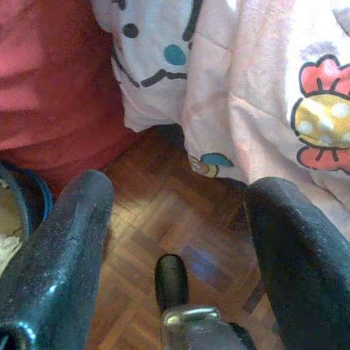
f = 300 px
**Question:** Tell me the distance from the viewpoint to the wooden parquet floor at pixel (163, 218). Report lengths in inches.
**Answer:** Estimated at 26.7 inches.

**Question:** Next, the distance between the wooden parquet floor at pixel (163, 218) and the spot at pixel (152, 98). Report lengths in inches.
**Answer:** Somewhere around 13.5 inches.

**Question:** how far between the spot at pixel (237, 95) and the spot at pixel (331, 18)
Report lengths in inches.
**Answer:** roughly 4.0 inches

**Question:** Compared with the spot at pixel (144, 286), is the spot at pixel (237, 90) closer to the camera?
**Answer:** Yes.

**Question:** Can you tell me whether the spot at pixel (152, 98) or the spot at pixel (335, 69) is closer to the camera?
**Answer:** The spot at pixel (335, 69) is nearer.

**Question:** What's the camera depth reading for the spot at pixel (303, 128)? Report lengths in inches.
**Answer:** It's about 11.7 inches away.

